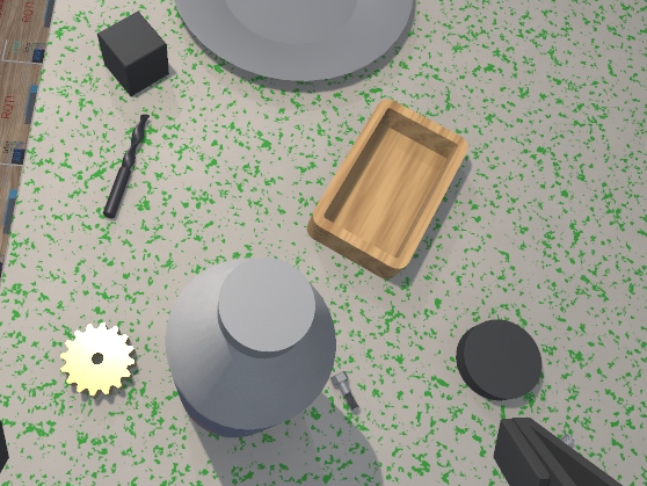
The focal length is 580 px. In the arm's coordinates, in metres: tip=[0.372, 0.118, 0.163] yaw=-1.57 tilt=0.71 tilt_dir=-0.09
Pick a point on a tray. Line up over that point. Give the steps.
Tray: pixel (387, 189)
Spot straight below the gripper: (217, 449)
Error right in the image: about 0.116 m
Error up in the image: about 0.172 m
Image right, in the arm's axes = (cos(yaw), sin(yaw)) = (cos(-1.57), sin(-1.57)) = (0.001, -1.000)
Image up, in the arm's axes = (-sin(yaw), cos(yaw)) = (1.000, 0.001)
Move = error right * image right + error up * image up = 0.116 * (0.001, -1.000) + 0.172 * (1.000, 0.001) = (0.172, -0.116) m
Goal = tip + move = (0.372, 0.118) + (0.172, -0.116) = (0.544, 0.002) m
Distance to move = sqrt(0.172^2 + (-0.116)^2) = 0.207 m
Lined up already (within 0.02 m)? 0.207 >= 0.02, so no
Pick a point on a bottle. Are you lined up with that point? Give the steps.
Bottle: pixel (257, 328)
Spot straight below the gripper: (217, 449)
Error right in the image: about 0.007 m
Error up in the image: about 0.033 m
Image right, in the arm's axes = (cos(yaw), sin(yaw)) = (cos(-1.57), sin(-1.57)) = (0.001, -1.000)
Image up, in the arm's axes = (-sin(yaw), cos(yaw)) = (1.000, 0.001)
Move = error right * image right + error up * image up = 0.007 * (0.001, -1.000) + 0.033 * (1.000, 0.001) = (0.033, -0.007) m
Goal = tip + move = (0.372, 0.118) + (0.033, -0.007) = (0.405, 0.111) m
Distance to move = sqrt(0.033^2 + (-0.007)^2) = 0.034 m
Lined up (within 0.02 m)? 0.034 >= 0.02, so no
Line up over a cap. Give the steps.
Cap: pixel (499, 360)
Spot straight below the gripper: (217, 449)
Error right in the image: about 0.173 m
Error up in the image: about 0.053 m
Image right, in the arm's axes = (cos(yaw), sin(yaw)) = (cos(-1.57), sin(-1.57)) = (0.001, -1.000)
Image up, in the arm's axes = (-sin(yaw), cos(yaw)) = (1.000, 0.001)
Move = error right * image right + error up * image up = 0.173 * (0.001, -1.000) + 0.053 * (1.000, 0.001) = (0.053, -0.173) m
Goal = tip + move = (0.372, 0.118) + (0.053, -0.173) = (0.425, -0.055) m
Distance to move = sqrt(0.053^2 + (-0.173)^2) = 0.181 m
Lined up already (within 0.02 m)? 0.181 >= 0.02, so no
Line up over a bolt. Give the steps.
Bolt: pixel (344, 389)
Spot straight below the gripper: (217, 449)
Error right in the image: about 0.077 m
Error up in the image: about 0.035 m
Image right, in the arm's axes = (cos(yaw), sin(yaw)) = (cos(-1.57), sin(-1.57)) = (0.001, -1.000)
Image up, in the arm's axes = (-sin(yaw), cos(yaw)) = (1.000, 0.001)
Move = error right * image right + error up * image up = 0.077 * (0.001, -1.000) + 0.035 * (1.000, 0.001) = (0.035, -0.077) m
Goal = tip + move = (0.372, 0.118) + (0.035, -0.077) = (0.407, 0.041) m
Distance to move = sqrt(0.035^2 + (-0.077)^2) = 0.085 m
Lined up already (within 0.02 m)? 0.085 >= 0.02, so no
